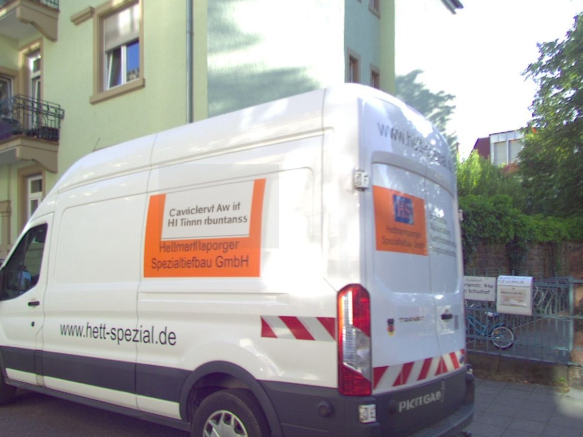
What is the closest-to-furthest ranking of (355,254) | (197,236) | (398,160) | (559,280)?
1. (355,254)
2. (398,160)
3. (197,236)
4. (559,280)

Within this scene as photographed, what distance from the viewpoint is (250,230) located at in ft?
11.4

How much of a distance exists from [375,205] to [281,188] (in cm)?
63

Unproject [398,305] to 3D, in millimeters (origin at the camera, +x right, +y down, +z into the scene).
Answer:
(645, 513, 3137)

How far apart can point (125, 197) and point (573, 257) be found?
4.98 metres

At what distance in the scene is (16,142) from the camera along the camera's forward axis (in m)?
12.2

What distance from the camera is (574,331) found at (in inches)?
238

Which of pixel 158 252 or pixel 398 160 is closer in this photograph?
pixel 398 160

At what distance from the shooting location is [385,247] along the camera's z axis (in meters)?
3.16

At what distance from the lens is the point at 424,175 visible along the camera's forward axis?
3771 mm

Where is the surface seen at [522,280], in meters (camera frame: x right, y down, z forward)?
(2.74, 0.72, 6.24)

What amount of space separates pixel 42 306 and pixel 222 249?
242cm

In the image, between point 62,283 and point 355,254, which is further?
point 62,283

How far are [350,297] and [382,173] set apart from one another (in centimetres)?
77

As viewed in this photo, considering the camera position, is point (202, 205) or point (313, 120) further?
point (202, 205)

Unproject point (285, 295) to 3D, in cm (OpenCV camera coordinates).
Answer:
(-4, 47, 320)

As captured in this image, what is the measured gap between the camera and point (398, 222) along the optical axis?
3.33m

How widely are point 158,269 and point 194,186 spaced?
0.69 metres

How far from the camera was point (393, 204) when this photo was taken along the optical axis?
328cm

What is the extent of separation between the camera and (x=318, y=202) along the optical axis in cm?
321

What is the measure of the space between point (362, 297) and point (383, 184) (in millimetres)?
694

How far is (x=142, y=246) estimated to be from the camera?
13.3ft

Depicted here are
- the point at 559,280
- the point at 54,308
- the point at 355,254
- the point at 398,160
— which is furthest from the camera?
the point at 559,280
